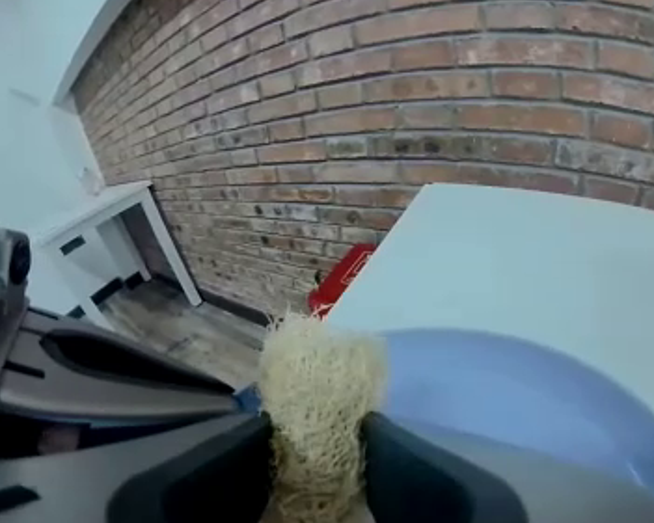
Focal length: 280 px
A string stretched from point (397,213) to the plate seen at (556,406) would measure 23.6 inches.
As the crow flies, point (558,196) to point (416,80) is 13.2 inches.
Between point (485,414) and point (416,80), the object deeper in the scene is point (416,80).
In camera coordinates, the plate seen at (556,406) has a depth of 4.4 inches.
